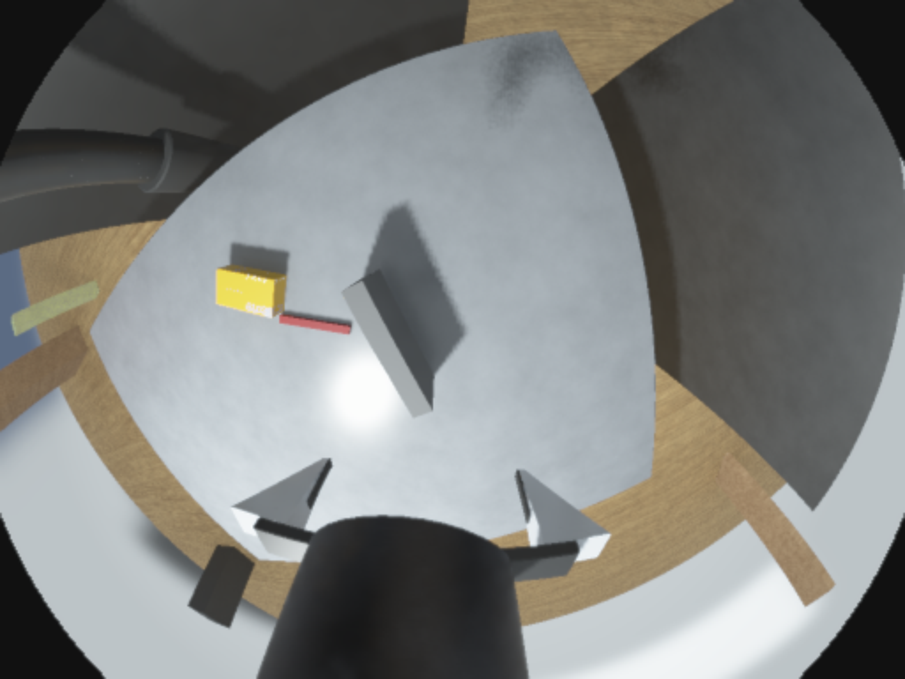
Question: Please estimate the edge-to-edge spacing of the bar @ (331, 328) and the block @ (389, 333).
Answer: 36 mm

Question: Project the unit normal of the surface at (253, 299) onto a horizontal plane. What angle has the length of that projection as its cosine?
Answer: 90°

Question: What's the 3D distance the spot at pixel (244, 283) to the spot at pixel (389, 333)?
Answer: 175 mm

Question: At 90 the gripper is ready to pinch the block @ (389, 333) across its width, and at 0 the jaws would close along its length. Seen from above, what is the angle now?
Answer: 64°

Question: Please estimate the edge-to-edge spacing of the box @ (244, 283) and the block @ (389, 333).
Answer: 88 mm

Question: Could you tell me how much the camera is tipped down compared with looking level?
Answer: 69°

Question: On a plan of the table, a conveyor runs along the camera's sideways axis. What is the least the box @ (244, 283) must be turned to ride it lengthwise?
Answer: 14°

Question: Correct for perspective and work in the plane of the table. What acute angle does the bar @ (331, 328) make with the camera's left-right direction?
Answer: 10°

